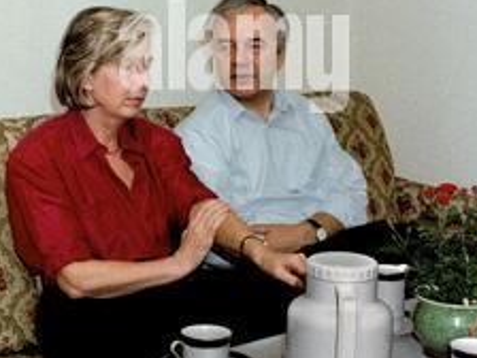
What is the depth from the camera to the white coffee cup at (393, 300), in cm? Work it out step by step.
Edges: (398, 264), (395, 335)
Actual size parallel to the image plane ~ 12.9 cm
Size in pixels = sqrt((398 - 395)**2 + (335 - 264)**2) = 71 px
Focal length ~ 1190 px
Depth = focal length * actual size / size in pixels = 1190 * 12.9 / 71 = 216.2 cm
